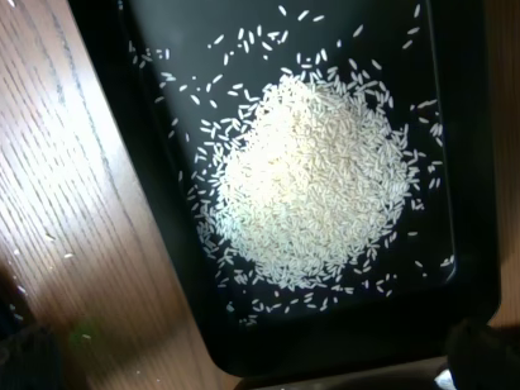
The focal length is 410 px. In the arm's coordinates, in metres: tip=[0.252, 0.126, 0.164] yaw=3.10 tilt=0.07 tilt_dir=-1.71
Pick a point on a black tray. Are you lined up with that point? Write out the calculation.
Black tray: pixel (476, 160)
Where the gripper would land: (247, 148)
Gap right in the picture ≈ 0.133 m
Gap up in the picture ≈ 0.001 m
Picture right, in the arm's axes = (cos(yaw), sin(yaw)) = (cos(3.10), sin(3.10)) = (-0.999, 0.042)
Picture up, in the arm's axes = (-sin(yaw), cos(yaw)) = (-0.042, -0.999)
Move = gap right × picture right + gap up × picture up = 0.133 × (-0.999, 0.042) + 0.001 × (-0.042, -0.999) = (-0.133, 0.005) m
New position = tip + move = (0.252, 0.126) + (-0.133, 0.005) = (0.119, 0.131) m
Length of the move = √((-0.133)² + 0.005²) = 0.133 m
Lined up (within 0.02 m)? 0.133 ≥ 0.02, so no
